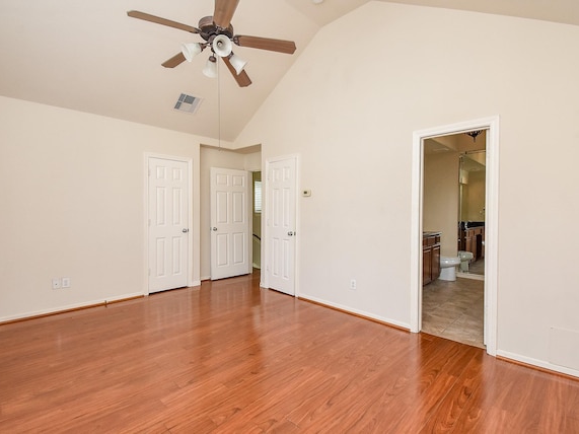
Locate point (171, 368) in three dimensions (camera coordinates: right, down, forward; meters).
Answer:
(-1.00, 1.28, 2.51)

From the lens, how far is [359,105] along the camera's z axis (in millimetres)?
3708

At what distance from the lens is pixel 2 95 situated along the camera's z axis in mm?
3448

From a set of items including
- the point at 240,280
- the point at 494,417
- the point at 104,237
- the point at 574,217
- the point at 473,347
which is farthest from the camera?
the point at 240,280

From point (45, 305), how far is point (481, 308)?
5.62 metres

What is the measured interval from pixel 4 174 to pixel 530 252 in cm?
556

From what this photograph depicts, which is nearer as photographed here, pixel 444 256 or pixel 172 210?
pixel 172 210

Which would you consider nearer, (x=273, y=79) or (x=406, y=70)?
(x=406, y=70)

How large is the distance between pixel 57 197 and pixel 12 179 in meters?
0.46

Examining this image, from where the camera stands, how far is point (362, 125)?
368cm

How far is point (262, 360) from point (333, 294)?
1.66m

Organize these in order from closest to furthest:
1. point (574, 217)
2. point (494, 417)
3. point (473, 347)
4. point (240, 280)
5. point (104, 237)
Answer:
point (494, 417) → point (574, 217) → point (473, 347) → point (104, 237) → point (240, 280)

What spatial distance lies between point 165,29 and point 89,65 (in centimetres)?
99

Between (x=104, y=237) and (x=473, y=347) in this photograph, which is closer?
(x=473, y=347)

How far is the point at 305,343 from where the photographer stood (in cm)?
299

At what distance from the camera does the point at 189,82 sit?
13.5 ft

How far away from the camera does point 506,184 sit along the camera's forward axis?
2.65m

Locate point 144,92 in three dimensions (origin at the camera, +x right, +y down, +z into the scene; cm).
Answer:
(-196, -168, 401)

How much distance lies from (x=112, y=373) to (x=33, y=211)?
98.3 inches

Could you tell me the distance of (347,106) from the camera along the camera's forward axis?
3.84 meters

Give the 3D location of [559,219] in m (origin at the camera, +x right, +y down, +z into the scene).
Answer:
(2.21, 0.02, 2.42)

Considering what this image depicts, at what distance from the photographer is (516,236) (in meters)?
2.61

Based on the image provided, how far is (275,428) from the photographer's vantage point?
181 centimetres
